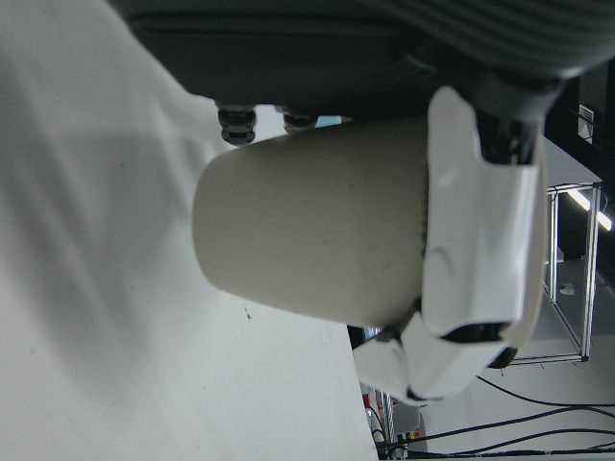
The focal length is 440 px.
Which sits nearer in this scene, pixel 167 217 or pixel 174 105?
pixel 167 217

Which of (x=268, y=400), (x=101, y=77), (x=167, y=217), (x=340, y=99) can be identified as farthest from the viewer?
(x=268, y=400)

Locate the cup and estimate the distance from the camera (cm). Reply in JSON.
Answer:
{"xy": [307, 231], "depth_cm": 11.6}

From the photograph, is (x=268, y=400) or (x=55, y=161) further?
(x=268, y=400)

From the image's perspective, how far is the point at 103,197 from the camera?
0.534 feet

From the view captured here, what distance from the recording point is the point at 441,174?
82 millimetres

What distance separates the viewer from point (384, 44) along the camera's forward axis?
0.244 feet

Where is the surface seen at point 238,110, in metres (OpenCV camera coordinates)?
(-0.024, -0.040, 0.150)

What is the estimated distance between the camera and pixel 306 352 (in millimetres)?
415

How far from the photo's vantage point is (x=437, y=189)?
8.3 cm

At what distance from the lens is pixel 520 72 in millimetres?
66

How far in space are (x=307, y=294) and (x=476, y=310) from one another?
5.1 centimetres

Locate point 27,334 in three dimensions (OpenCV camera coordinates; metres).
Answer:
(-0.078, 0.030, 0.123)

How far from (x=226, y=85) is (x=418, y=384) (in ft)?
0.26

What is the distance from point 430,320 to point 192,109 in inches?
7.84

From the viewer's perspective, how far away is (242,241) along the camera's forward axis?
0.13m

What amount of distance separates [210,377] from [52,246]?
0.12 m

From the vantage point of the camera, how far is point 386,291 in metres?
0.11
